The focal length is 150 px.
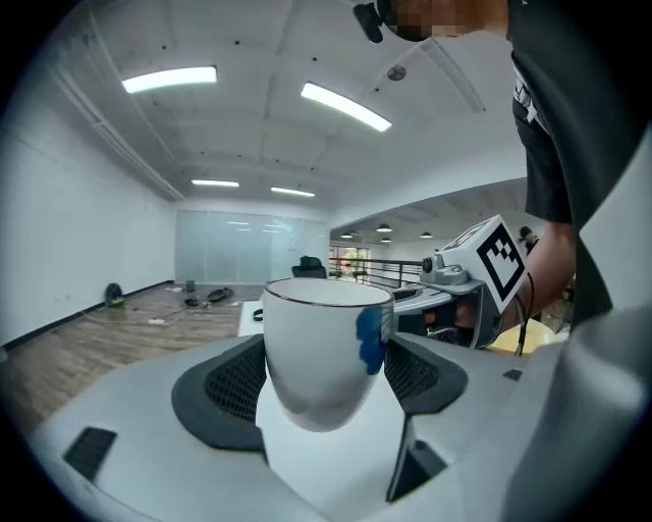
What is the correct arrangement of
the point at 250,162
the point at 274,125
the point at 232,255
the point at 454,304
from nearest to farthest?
the point at 454,304 < the point at 274,125 < the point at 250,162 < the point at 232,255

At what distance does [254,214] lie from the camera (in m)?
4.716

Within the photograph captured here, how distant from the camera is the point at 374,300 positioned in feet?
0.285

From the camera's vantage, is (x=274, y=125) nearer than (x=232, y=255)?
Yes

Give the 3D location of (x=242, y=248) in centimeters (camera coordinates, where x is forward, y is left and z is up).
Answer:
(456.0, 272.1, 39.1)

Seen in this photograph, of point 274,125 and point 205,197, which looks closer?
point 274,125

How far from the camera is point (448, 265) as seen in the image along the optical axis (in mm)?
137

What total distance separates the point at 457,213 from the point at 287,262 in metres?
6.048

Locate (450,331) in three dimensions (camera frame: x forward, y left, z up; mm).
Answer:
(113, -114, -66)

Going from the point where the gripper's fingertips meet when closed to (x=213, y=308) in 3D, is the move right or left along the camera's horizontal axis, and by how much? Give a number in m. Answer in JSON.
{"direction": "left", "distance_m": 2.100}

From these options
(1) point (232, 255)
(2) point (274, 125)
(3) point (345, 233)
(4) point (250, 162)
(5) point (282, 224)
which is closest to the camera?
(2) point (274, 125)

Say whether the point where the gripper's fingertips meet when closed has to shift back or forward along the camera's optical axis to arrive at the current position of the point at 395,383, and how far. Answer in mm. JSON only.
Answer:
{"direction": "back", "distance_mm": 44}

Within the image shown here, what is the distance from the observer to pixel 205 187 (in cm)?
392.1

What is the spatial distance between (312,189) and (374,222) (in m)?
2.603

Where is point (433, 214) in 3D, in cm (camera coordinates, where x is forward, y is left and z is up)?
(452.4, -358.0, 155.9)

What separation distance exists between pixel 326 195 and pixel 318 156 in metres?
2.095

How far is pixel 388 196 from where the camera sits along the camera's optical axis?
3.182 meters

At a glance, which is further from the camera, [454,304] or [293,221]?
[293,221]

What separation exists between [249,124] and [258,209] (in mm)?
2700

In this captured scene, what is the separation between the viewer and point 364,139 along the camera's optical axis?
9.538ft

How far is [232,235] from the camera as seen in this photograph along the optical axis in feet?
14.438

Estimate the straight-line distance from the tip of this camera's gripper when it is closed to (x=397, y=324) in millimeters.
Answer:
49

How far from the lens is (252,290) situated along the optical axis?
409.3cm

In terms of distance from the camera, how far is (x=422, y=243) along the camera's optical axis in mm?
5052

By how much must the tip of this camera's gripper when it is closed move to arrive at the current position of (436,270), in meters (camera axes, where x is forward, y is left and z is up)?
(0.033, -0.106, 0.043)

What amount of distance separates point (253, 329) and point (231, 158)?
16.471 feet

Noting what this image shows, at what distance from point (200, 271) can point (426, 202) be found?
6.114m
